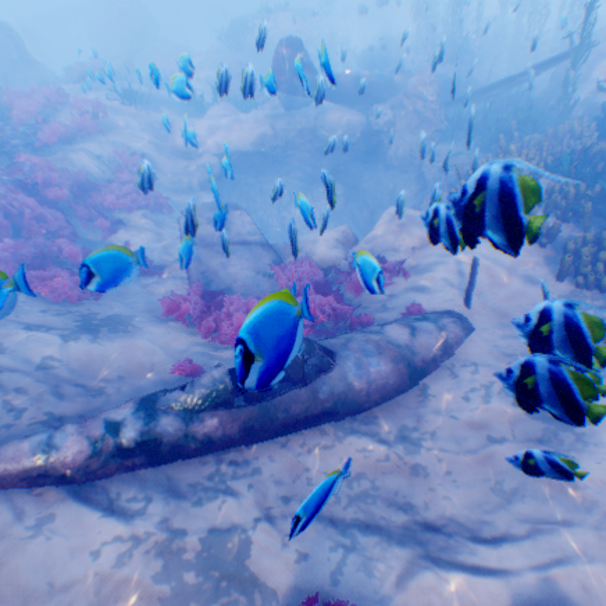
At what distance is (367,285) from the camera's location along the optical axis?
4.91m

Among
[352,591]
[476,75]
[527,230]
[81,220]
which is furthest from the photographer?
[476,75]

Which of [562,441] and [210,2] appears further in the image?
[210,2]

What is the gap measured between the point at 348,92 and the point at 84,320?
1470 cm

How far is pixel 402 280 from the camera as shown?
950cm

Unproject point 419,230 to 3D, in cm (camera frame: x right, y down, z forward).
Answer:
(262, -161, 1047)

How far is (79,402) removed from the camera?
606 centimetres

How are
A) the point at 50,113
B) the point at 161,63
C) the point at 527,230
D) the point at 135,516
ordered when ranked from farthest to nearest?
1. the point at 161,63
2. the point at 50,113
3. the point at 135,516
4. the point at 527,230

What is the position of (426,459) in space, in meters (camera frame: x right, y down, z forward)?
(1.66, 2.15, 5.98)

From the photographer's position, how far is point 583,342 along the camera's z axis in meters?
3.26

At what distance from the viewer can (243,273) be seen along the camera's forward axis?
9798 millimetres

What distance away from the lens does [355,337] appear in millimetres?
7088

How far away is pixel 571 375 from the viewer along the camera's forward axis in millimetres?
2840

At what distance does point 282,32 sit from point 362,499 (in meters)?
33.9

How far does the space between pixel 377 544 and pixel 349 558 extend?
385 mm

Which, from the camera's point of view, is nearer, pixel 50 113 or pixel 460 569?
pixel 460 569

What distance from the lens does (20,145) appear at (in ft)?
48.5

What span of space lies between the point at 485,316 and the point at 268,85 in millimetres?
5405

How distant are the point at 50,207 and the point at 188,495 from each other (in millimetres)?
10402

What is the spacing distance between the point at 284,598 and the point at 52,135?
53.7 ft

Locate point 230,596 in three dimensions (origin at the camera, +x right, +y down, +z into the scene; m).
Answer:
(-0.73, 2.94, 4.18)

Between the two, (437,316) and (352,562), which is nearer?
(352,562)

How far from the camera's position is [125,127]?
19189 mm
